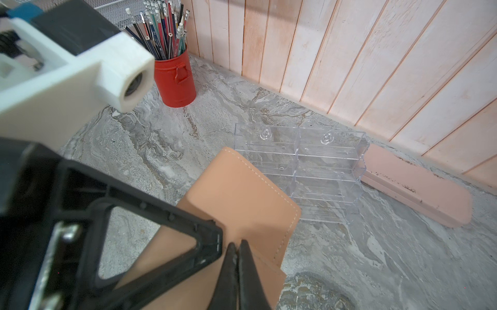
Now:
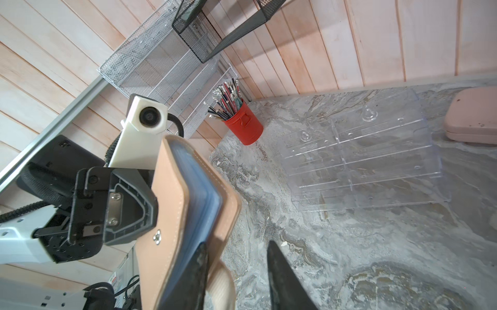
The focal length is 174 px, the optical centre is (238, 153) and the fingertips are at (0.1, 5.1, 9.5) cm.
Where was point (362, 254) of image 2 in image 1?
[289, 264]
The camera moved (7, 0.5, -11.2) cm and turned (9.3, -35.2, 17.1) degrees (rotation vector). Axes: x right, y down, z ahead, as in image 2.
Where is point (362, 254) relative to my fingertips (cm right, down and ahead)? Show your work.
Match in image 1: (289, 264)
Lens distortion: small
Corrected for the turn = (289, 264) rotated by (-9.3, 35.2, -17.1) degrees = (575, 353)
Disparity in x = 575 - 362 = 213 px
Pixels from centre = 575 - 238 = 337 px
Depth = (focal length · move right - pixels from centre · move ahead) / disparity = (174 · 7 - 337 · (-11.2)) / 213 = (1218 - (-3774.4)) / 213 = 4992.4 / 213 = 23.4 cm
Right of the camera ≈ 16.8 cm
Down from the camera ≈ 12.8 cm
From the fingertips = (right, down, depth) - fingertips = (16.8, 12.8, 23.4) - (0.1, 5.1, 9.5) = (16.7, 7.7, 13.9) cm
If I closed now, would that point be between the fingertips? no
